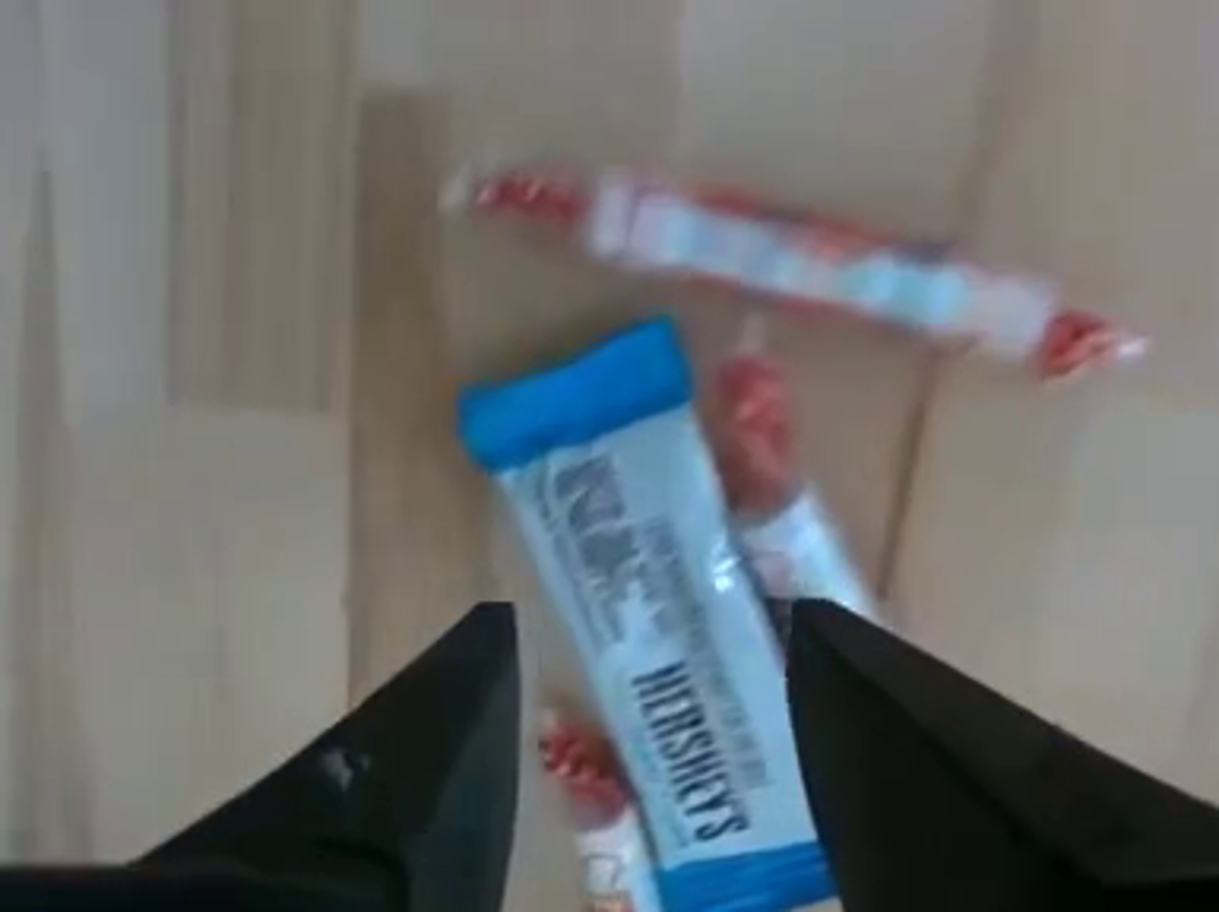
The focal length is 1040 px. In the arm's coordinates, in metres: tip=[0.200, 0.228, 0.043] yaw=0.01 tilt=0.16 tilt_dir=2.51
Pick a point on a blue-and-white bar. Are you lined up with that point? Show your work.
Blue-and-white bar: at (660, 672)
Going straight down, the gripper lands at: (689, 542)
Gap right in the image ≈ -0.004 m
Gap up in the image ≈ -0.020 m
Image right, in the arm's axes = (cos(yaw), sin(yaw)) = (cos(0.01), sin(0.01)) = (1.000, 0.010)
Image up, in the arm's axes = (-sin(yaw), cos(yaw)) = (-0.010, 1.000)
Move = gap right * image right + gap up * image up = -0.004 * (1.000, 0.010) + (-0.020) * (-0.010, 1.000) = (-0.004, -0.020) m
Target = tip + move = (0.200, 0.228) + (-0.004, -0.020) = (0.196, 0.208) m
Length of the move = sqrt((-0.004)^2 + (-0.020)^2) = 0.02040 m
Lined up (within 0.02 m)? 0.02040 >= 0.02, so no
